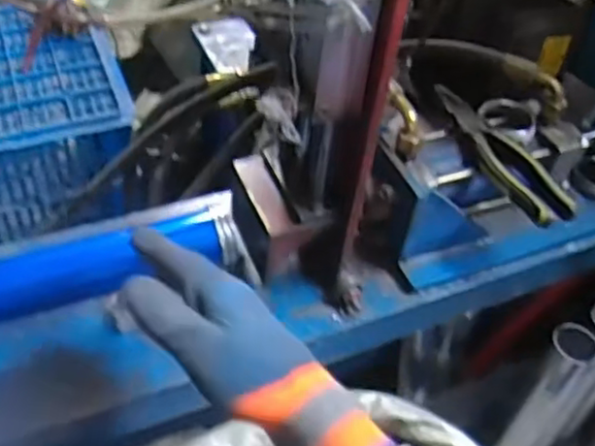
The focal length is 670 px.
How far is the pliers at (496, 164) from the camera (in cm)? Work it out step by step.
Opposite edges: (434, 87), (572, 218)
Real size across the line of sight: about 18.7 cm
Size in the image = sqrt((572 - 434)^2 + (218 - 87)^2) = 190 px
Depth = focal length * real size / size in the image = 670 * 18.7 / 190 = 65.9 cm
